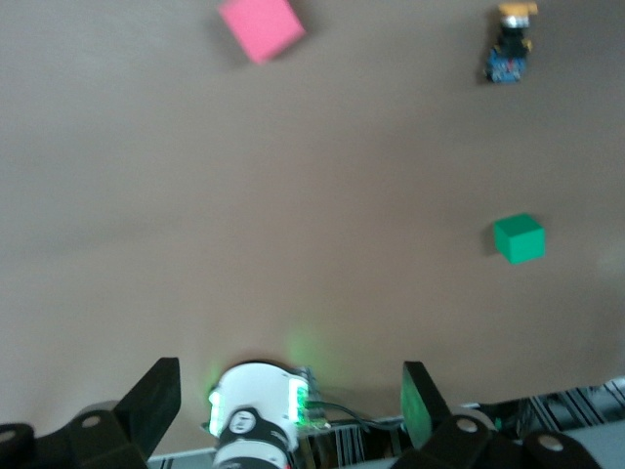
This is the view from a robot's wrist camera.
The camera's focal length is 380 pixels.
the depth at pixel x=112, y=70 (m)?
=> 0.44
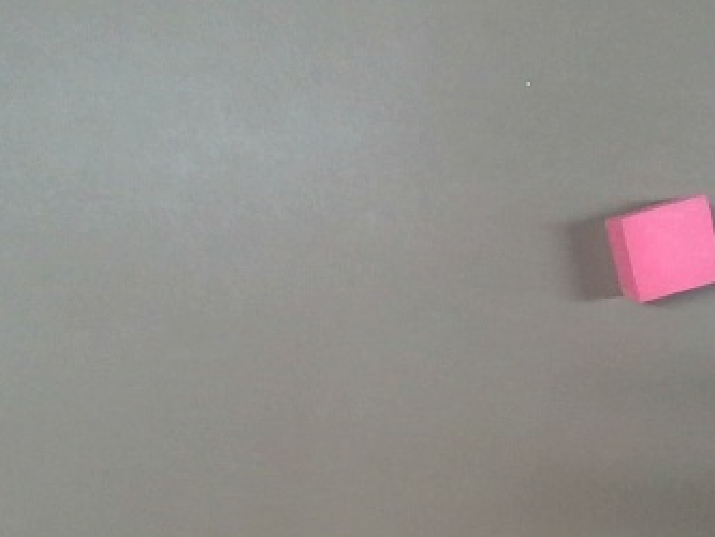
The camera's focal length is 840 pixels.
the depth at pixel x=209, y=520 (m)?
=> 0.66
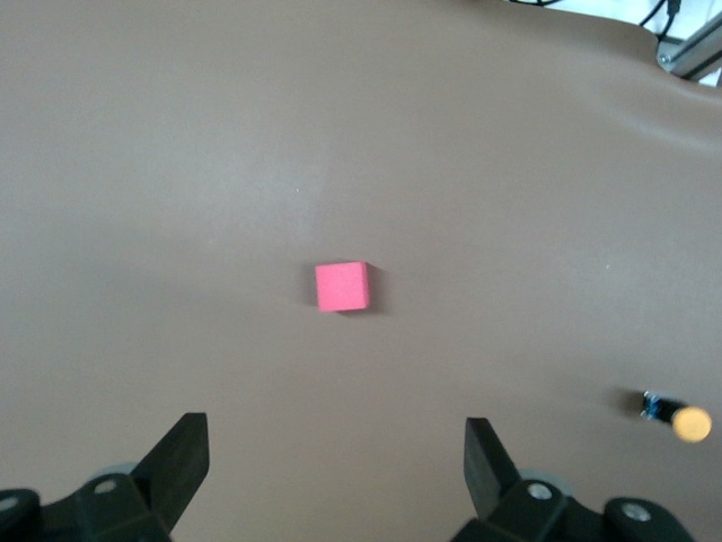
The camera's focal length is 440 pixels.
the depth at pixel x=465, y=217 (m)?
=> 0.59
